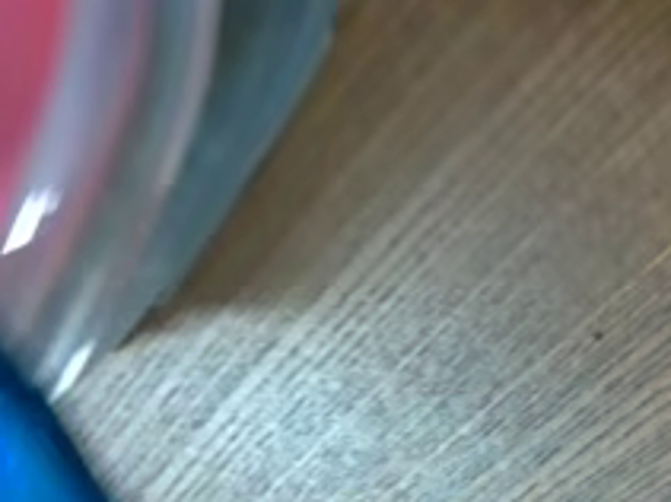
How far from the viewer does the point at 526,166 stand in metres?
0.165

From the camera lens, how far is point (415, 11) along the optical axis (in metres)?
0.169

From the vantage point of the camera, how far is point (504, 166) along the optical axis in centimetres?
16.7

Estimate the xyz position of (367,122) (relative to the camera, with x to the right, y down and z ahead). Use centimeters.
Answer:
(0.6, -2.1, 17.8)

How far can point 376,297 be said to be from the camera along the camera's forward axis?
0.608ft

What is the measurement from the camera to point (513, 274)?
0.171 meters

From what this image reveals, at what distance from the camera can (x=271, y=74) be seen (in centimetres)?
17.5

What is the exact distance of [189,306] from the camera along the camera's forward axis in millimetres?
208

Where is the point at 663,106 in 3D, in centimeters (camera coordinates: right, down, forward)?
(4.9, -2.2, 15.1)

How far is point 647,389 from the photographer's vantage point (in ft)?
0.535

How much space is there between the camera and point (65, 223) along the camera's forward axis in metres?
0.120

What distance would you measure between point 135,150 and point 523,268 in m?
0.076

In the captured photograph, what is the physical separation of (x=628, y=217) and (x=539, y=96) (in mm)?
23

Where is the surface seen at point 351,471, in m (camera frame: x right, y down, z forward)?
(0.004, 0.042, 0.198)

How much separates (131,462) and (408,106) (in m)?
0.102

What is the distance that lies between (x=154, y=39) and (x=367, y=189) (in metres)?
0.077

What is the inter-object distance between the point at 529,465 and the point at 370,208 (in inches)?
2.09

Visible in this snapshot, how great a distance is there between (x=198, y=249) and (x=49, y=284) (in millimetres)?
76
